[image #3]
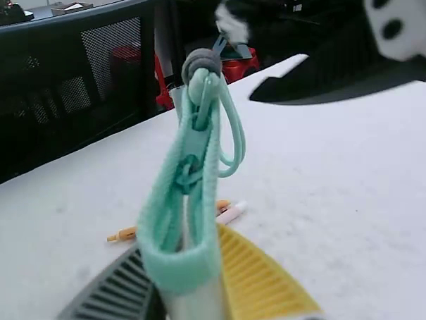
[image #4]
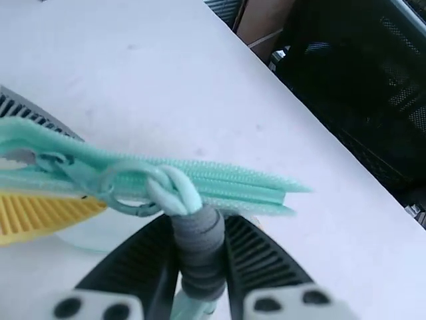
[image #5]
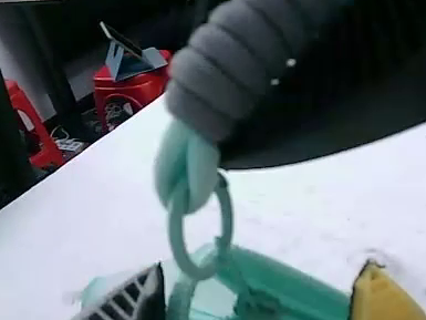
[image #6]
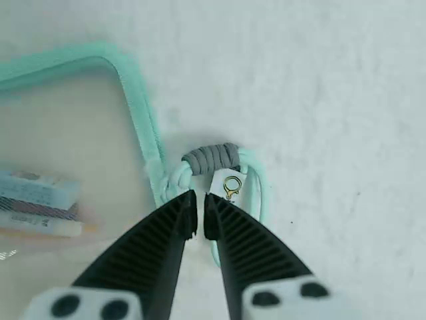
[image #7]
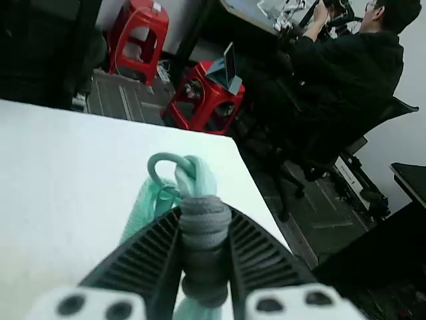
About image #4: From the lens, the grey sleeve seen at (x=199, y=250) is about ten centimetres away.
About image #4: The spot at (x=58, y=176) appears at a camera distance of twelve centimetres.
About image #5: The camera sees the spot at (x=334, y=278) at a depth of thirty-six centimetres.
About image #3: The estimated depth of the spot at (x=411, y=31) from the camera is nine centimetres.
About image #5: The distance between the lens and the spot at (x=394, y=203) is forty-two centimetres.
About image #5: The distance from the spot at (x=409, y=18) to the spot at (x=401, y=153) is forty-two centimetres.
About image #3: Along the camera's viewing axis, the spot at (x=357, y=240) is thirty-one centimetres out.
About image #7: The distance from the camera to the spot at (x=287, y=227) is one hundred eighty-four centimetres.
